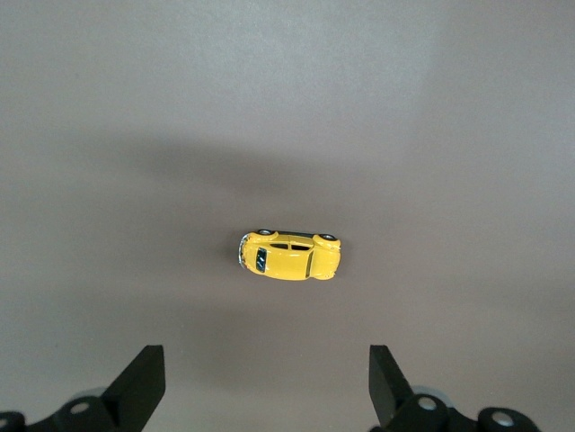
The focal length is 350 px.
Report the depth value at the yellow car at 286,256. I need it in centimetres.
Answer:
35.3 centimetres
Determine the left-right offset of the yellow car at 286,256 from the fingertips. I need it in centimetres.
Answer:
right by 0.6 centimetres
